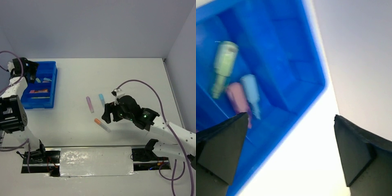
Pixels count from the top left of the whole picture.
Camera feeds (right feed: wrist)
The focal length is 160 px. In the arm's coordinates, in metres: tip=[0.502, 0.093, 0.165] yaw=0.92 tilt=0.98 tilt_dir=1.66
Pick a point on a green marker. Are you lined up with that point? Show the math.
Green marker: at (223, 67)
Spot straight below the gripper: (224, 92)
Offset right in the picture ≈ -0.001 m
Offset up in the picture ≈ 0.037 m
Picture right, in the arm's axes = (cos(yaw), sin(yaw)) = (cos(0.92), sin(0.92)) = (0.606, 0.796)
Picture up, in the arm's axes = (-sin(yaw), cos(yaw)) = (-0.796, 0.606)
Move = offset right × picture right + offset up × picture up = -0.001 × (0.606, 0.796) + 0.037 × (-0.796, 0.606) = (-0.030, 0.022) m
New position = tip + move = (0.502, 0.093) + (-0.030, 0.022) = (0.472, 0.115) m
Distance to move = √((-0.030)² + 0.022²) = 0.037 m
Lined up (within 0.02 m)? 0.037 ≥ 0.02, so no
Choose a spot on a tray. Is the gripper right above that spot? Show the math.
Tray: at (288, 53)
Spot straight below the gripper: (224, 92)
Offset right in the picture ≈ 0.125 m
Offset up in the picture ≈ 0.056 m
Picture right, in the arm's axes = (cos(yaw), sin(yaw)) = (cos(0.92), sin(0.92)) = (0.606, 0.796)
Picture up, in the arm's axes = (-sin(yaw), cos(yaw)) = (-0.796, 0.606)
Move = offset right × picture right + offset up × picture up = 0.125 × (0.606, 0.796) + 0.056 × (-0.796, 0.606) = (0.031, 0.133) m
New position = tip + move = (0.502, 0.093) + (0.031, 0.133) = (0.533, 0.226) m
Distance to move = √(0.031² + 0.133²) = 0.137 m
Lined up (within 0.02 m)? 0.137 ≥ 0.02, so no
